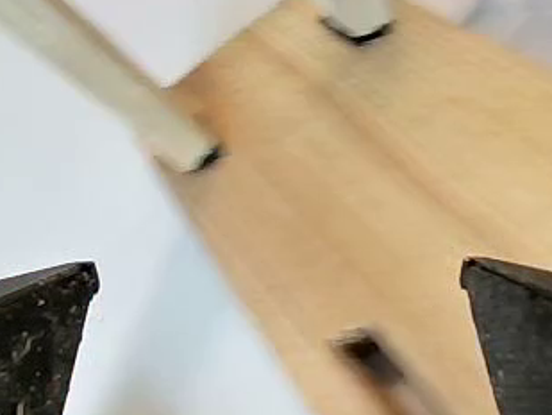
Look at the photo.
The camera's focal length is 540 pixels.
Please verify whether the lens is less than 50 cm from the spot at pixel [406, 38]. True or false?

True

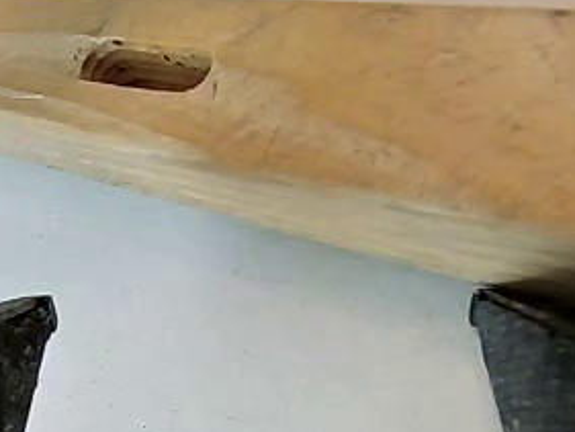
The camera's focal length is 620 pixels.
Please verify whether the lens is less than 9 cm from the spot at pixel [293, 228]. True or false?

False

